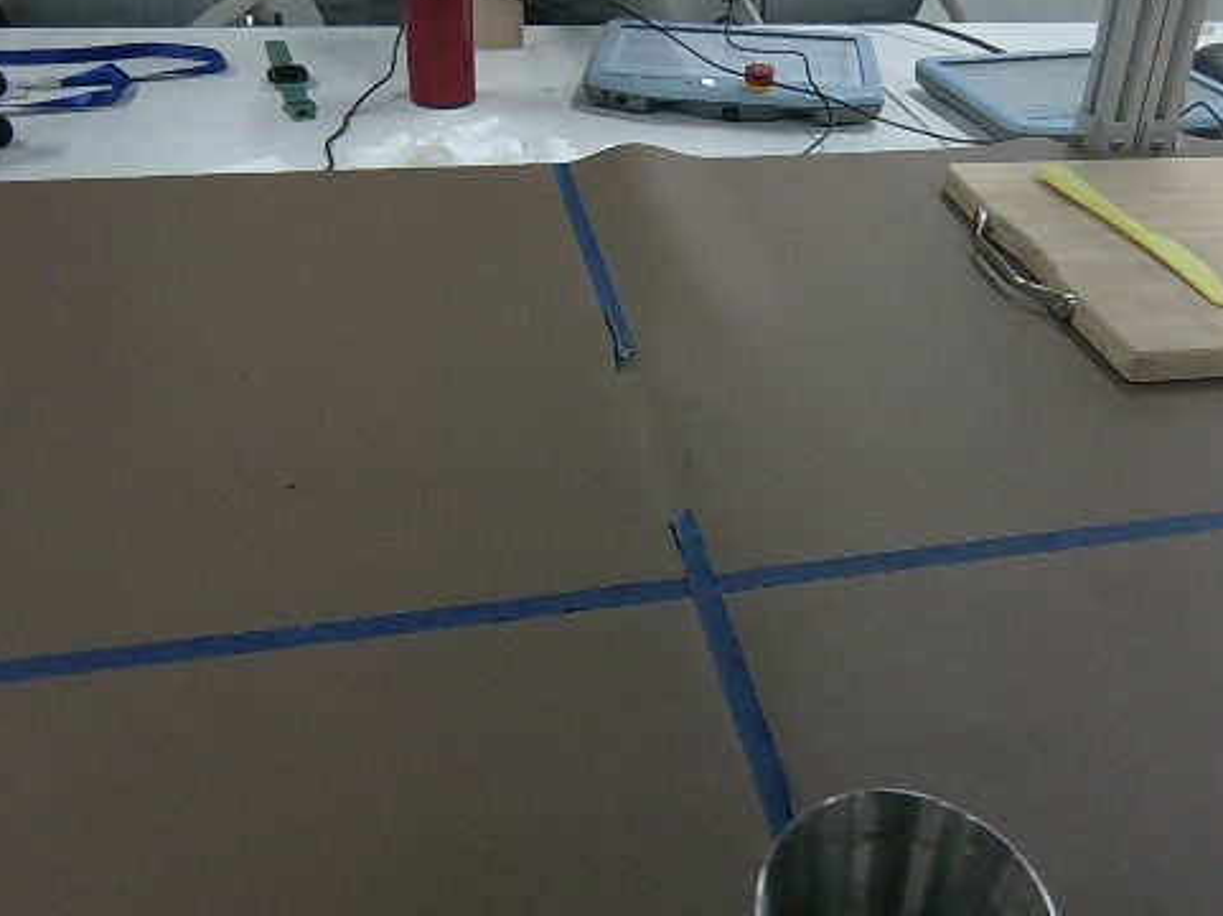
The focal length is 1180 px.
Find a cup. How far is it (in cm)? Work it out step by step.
Pixel: (878, 851)
Opposite edges: (771, 852), (1015, 852)
Span in pixels = 1015 - 771 = 244 px
Physical span ≈ 4.1 cm
Depth = focal length * physical span / span in pixels = 1180 * 4.1 / 244 = 19.8 cm
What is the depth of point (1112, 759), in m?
0.362
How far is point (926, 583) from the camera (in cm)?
42.7
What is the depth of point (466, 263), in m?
0.625
